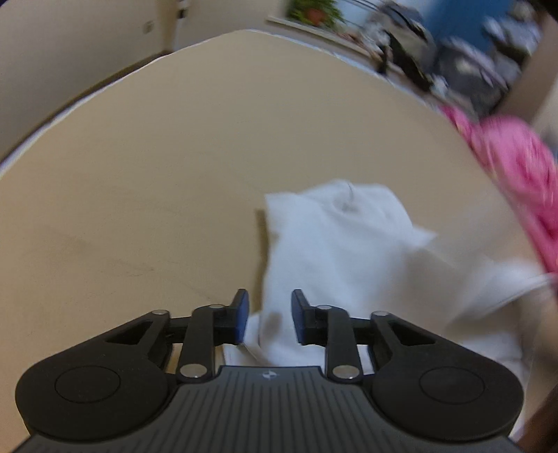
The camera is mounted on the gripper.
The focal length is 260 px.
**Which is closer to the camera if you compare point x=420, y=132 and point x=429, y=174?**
Point x=429, y=174

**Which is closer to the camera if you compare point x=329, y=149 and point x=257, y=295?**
Point x=257, y=295

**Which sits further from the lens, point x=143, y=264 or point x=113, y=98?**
Point x=113, y=98

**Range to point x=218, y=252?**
About 25.6 cm

